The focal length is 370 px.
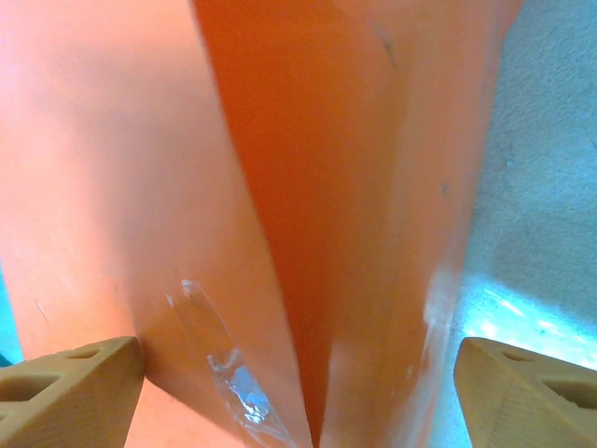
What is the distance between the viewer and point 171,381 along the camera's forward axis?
0.093 m

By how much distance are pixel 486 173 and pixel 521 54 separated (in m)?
0.031

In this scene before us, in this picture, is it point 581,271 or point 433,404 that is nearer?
point 581,271

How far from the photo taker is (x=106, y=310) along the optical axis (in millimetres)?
98

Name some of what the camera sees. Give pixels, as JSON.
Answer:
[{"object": "paper", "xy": [308, 168]}]

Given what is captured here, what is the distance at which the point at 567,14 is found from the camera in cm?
8.7

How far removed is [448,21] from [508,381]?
0.083 metres

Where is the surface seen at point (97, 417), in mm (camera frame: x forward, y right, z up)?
(76, -41, -41)

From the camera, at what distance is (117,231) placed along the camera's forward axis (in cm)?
8.7

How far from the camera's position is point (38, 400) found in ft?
0.206

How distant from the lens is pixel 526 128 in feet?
0.317

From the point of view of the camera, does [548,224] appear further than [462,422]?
No

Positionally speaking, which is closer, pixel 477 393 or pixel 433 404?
pixel 477 393

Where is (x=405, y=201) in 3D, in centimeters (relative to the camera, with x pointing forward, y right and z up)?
(9.8, 2.9, 0.5)

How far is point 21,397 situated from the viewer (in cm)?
7.3

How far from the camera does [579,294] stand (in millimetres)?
99

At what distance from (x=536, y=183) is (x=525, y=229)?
0.043 ft

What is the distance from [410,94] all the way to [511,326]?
0.076m
